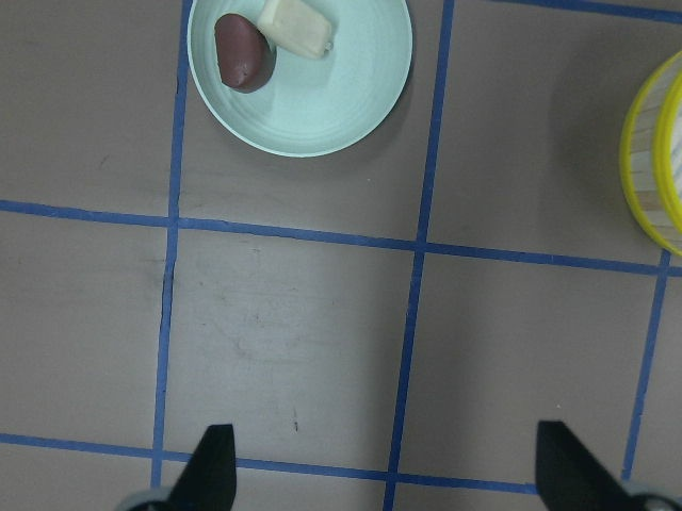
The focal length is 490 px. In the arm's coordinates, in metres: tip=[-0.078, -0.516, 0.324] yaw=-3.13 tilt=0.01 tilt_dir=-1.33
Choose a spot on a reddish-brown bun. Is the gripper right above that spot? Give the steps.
Reddish-brown bun: pixel (243, 51)
Where the gripper would land: (357, 283)
Offset right in the picture ≈ -0.097 m
Offset up in the picture ≈ 0.209 m
Picture right, in the arm's axes = (cos(yaw), sin(yaw)) = (cos(-3.13), sin(-3.13)) = (-1.000, -0.012)
Picture up, in the arm's axes = (-sin(yaw), cos(yaw)) = (0.012, -1.000)
Move = offset right × picture right + offset up × picture up = -0.097 × (-1.000, -0.012) + 0.209 × (0.012, -1.000) = (0.100, -0.208) m
Goal = tip + move = (-0.078, -0.516) + (0.100, -0.208) = (0.022, -0.724) m
Length of the move = √(0.100² + (-0.208)²) = 0.231 m
Lined up (within 0.02 m)? 0.231 ≥ 0.02, so no
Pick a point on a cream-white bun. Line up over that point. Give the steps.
Cream-white bun: pixel (298, 27)
Where the gripper would land: (357, 283)
Offset right in the picture ≈ -0.049 m
Offset up in the picture ≈ 0.231 m
Picture right, in the arm's axes = (cos(yaw), sin(yaw)) = (cos(-3.13), sin(-3.13)) = (-1.000, -0.012)
Picture up, in the arm's axes = (-sin(yaw), cos(yaw)) = (0.012, -1.000)
Move = offset right × picture right + offset up × picture up = -0.049 × (-1.000, -0.012) + 0.231 × (0.012, -1.000) = (0.052, -0.230) m
Goal = tip + move = (-0.078, -0.516) + (0.052, -0.230) = (-0.026, -0.746) m
Length of the move = √(0.052² + (-0.230)²) = 0.236 m
Lined up before the move (within 0.02 m)? 0.236 ≥ 0.02, so no
